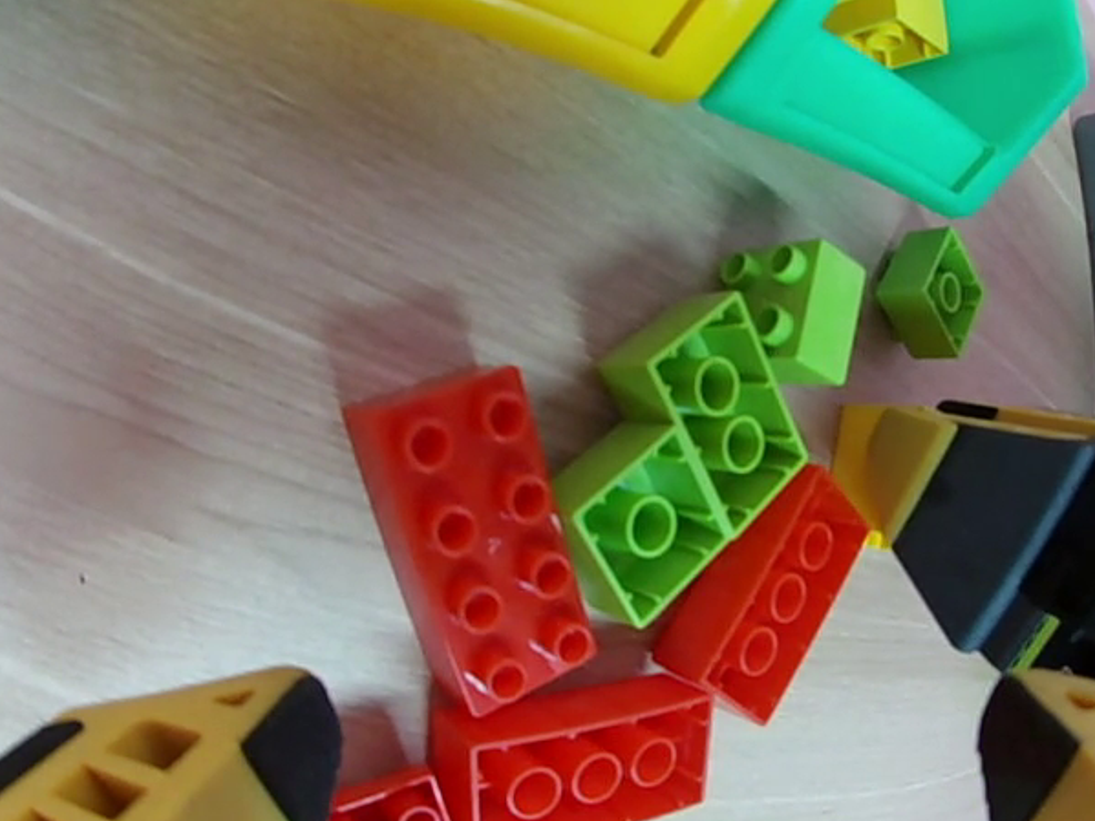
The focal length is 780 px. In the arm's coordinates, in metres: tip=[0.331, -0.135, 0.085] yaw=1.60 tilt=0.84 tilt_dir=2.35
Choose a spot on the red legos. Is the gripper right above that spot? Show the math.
Red legos: at (474, 536)
Spot straight below the gripper: (478, 624)
Gap right in the image ≈ -0.001 m
Gap up in the image ≈ 0.017 m
Image right, in the arm's axes = (cos(yaw), sin(yaw)) = (cos(1.60), sin(1.60)) = (-0.029, 1.000)
Image up, in the arm's axes = (-sin(yaw), cos(yaw)) = (-1.000, -0.029)
Move = gap right × image right + gap up × image up = -0.001 × (-0.029, 1.000) + 0.017 × (-1.000, -0.029) = (-0.017, -0.001) m
Target = tip + move = (0.331, -0.135) + (-0.017, -0.001) = (0.314, -0.136) m
Length of the move = √((-0.017)² + (-0.001)²) = 0.017 m
Lined up (within 0.02 m)? 0.017 < 0.02, so yes
